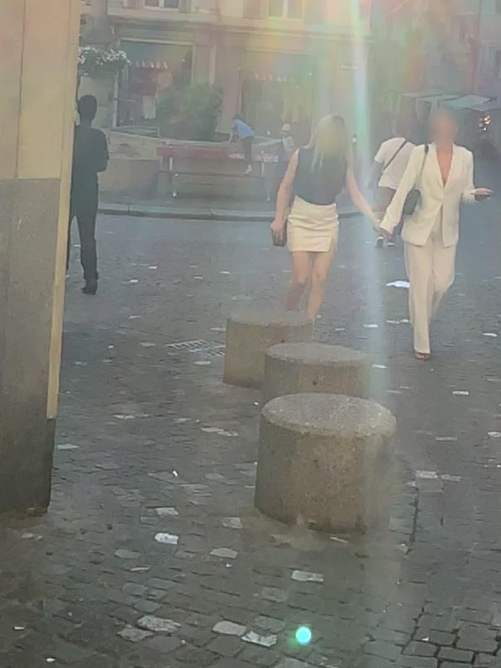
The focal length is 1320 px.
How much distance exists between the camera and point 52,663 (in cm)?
324

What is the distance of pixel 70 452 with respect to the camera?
4.95 m

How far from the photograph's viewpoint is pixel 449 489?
16.5ft

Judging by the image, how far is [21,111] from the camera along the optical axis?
13.6 ft

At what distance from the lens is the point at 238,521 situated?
4449mm

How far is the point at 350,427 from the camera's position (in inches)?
183

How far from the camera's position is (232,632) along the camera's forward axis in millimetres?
3566

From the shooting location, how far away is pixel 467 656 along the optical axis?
3562 millimetres
